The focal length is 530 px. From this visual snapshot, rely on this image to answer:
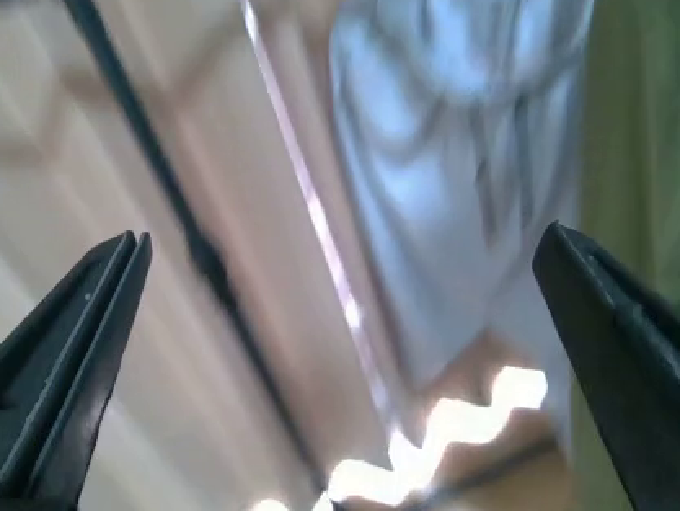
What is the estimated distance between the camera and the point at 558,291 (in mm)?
154

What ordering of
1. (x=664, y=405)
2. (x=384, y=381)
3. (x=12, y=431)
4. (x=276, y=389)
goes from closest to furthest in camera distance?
(x=12, y=431) → (x=664, y=405) → (x=276, y=389) → (x=384, y=381)

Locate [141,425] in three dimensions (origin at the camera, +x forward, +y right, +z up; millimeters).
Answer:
(816, -318, -271)

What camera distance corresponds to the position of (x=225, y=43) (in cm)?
62.2

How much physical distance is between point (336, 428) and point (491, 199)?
626 millimetres

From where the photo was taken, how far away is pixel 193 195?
2.334 feet

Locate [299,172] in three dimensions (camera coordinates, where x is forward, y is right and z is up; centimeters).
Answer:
(72.0, -5.7, 11.3)

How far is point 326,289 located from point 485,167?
0.344 meters

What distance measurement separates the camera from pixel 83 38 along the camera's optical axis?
414mm

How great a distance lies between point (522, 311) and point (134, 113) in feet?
1.620

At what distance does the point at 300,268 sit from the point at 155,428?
359mm

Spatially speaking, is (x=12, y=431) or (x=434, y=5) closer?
(x=12, y=431)

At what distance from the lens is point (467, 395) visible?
3.776 feet

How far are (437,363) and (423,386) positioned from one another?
0.641ft

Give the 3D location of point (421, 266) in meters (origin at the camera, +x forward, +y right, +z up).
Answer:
(0.764, 0.114, -0.017)

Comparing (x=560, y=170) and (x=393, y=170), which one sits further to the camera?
(x=393, y=170)

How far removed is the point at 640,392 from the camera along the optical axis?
11.8 cm

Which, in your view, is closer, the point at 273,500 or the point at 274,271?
the point at 274,271

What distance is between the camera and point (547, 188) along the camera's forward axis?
55.9 centimetres

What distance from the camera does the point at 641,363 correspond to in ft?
0.398

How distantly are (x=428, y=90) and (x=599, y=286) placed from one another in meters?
0.501

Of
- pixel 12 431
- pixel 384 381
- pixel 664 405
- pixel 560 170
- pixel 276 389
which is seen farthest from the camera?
pixel 384 381

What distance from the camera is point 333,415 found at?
1025 mm
